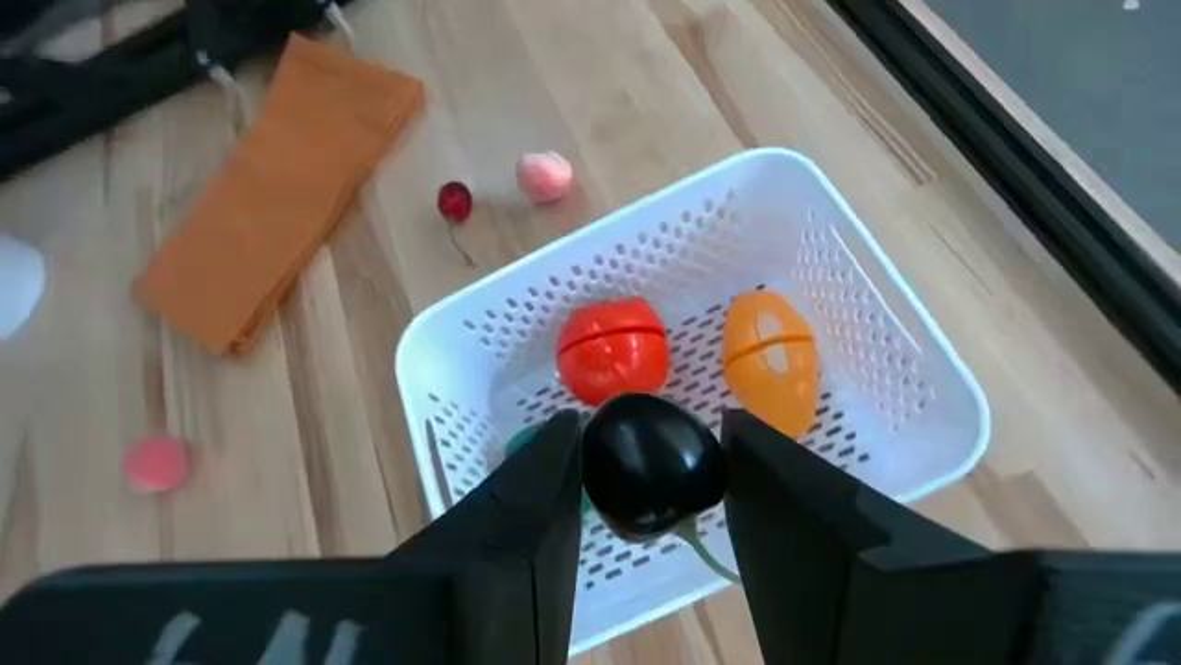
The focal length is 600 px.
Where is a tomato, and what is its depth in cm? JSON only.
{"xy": [609, 348], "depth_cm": 27.2}
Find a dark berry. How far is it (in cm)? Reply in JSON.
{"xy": [646, 464], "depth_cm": 9.8}
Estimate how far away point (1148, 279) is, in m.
0.27
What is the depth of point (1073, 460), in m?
0.26
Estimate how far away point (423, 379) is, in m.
0.26
